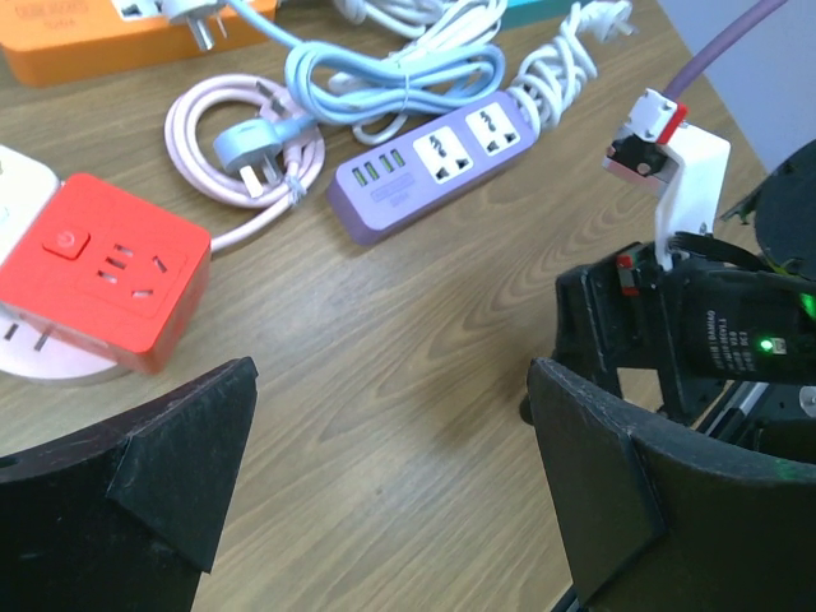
The straight-line distance between the gripper tips and the red cube socket @ (109, 270) is 126 millimetres.
In the gripper's forward direction, the gap from the tips to the purple power strip @ (386, 188) measures 182 millimetres.
The side offset from the fingertips to the purple power strip @ (386, 188) works out to 9 millimetres left.
